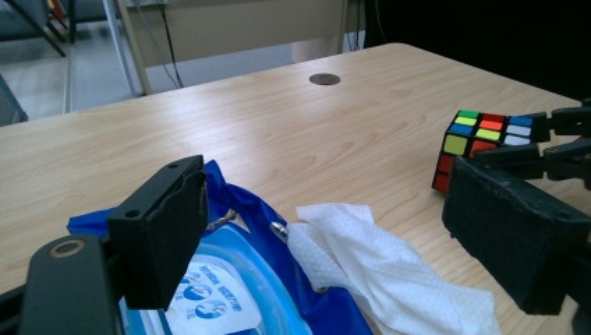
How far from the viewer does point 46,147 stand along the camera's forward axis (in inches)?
12.94

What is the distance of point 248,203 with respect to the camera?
0.698ft

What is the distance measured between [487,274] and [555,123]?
131 mm

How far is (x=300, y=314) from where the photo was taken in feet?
0.544

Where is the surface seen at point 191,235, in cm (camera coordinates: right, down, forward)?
(-2.9, 1.9, 8.5)

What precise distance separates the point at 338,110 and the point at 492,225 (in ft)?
1.069

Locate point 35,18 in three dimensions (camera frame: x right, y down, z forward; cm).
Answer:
(-207.8, -119.0, 240.8)

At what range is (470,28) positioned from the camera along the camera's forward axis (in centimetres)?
108.1

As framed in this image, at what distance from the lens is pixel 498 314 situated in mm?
184

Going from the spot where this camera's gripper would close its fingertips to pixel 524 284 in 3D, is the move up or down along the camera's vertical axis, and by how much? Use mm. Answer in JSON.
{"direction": "down", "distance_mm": 24}

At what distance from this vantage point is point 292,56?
5.948 ft

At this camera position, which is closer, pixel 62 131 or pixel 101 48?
pixel 62 131

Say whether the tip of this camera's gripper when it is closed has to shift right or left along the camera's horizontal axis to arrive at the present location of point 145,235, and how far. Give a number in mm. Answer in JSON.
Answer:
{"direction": "left", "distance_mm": 42}

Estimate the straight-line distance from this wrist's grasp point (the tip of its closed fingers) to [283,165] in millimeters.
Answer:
191

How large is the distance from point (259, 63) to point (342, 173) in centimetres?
155.6

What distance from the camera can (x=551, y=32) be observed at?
888mm

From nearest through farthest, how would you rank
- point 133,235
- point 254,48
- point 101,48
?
point 133,235 → point 254,48 → point 101,48

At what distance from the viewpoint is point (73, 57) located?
8.365 feet

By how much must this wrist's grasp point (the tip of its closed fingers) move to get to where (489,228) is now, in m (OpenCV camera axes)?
(0.041, 0.014, -0.033)

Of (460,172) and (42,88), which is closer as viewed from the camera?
(460,172)

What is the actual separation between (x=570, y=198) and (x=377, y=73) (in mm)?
312

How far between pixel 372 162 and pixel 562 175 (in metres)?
0.148

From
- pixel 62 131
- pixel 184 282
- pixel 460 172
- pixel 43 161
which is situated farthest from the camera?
pixel 62 131

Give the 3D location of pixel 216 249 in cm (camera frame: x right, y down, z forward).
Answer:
(-5.0, 5.2, 19.4)

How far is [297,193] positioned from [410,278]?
0.118 m

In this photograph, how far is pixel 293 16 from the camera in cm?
165.4

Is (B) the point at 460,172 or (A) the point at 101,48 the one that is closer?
(B) the point at 460,172
